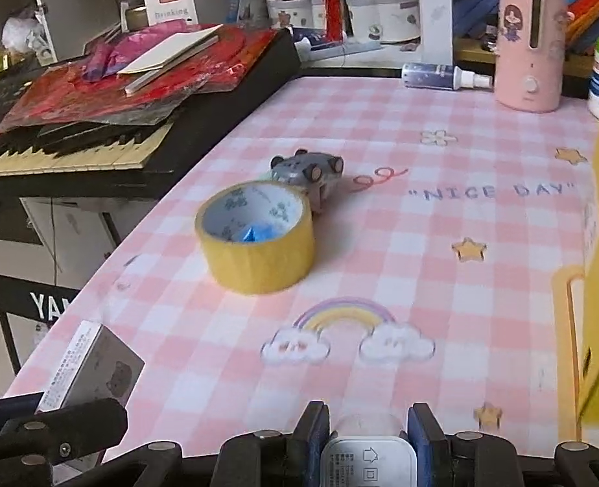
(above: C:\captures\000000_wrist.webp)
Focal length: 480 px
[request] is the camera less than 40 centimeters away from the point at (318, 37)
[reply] No.
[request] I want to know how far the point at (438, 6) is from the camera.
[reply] About 56.7 centimeters.
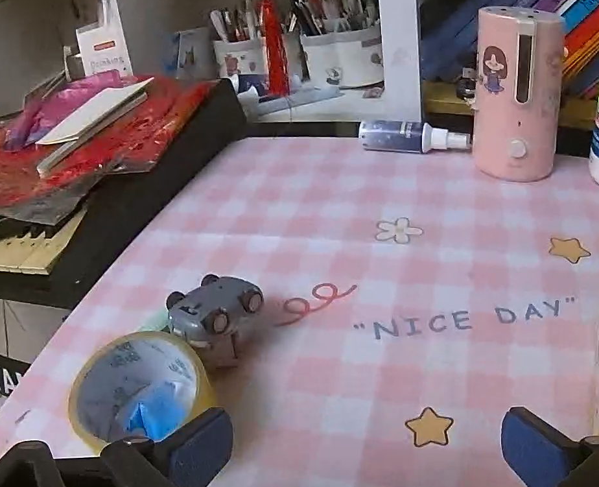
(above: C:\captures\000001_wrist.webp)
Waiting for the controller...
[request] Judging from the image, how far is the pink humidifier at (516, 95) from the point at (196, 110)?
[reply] About 35.2 centimeters.
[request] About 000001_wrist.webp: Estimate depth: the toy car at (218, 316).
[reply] About 27.2 centimeters.
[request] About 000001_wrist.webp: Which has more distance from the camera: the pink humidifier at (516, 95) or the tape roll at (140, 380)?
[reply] The pink humidifier.
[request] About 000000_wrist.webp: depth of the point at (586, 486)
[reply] About 6.2 centimeters.
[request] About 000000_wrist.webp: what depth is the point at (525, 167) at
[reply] About 42.9 centimeters.
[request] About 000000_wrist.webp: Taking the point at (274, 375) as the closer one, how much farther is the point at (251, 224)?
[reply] About 11.7 centimeters.
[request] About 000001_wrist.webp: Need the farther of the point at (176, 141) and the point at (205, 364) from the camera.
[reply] The point at (176, 141).
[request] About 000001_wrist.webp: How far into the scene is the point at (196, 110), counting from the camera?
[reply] About 55.1 centimeters.
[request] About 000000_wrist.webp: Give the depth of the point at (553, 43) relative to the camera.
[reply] About 47.0 centimeters.
